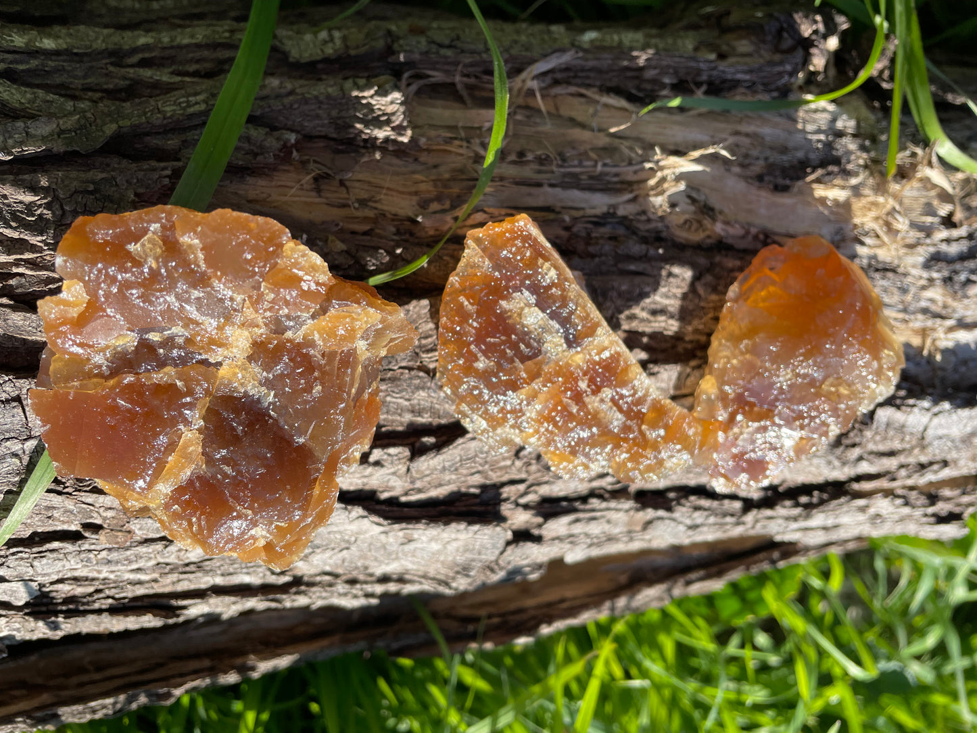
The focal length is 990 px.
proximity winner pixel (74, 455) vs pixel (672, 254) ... Pixel (74, 455)
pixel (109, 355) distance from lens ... 20.2 cm
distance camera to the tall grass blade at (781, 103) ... 23.8 cm
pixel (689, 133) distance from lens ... 25.0 cm
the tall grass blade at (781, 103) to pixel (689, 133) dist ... 2.3 cm
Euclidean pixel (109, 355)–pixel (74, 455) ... 2.1 cm
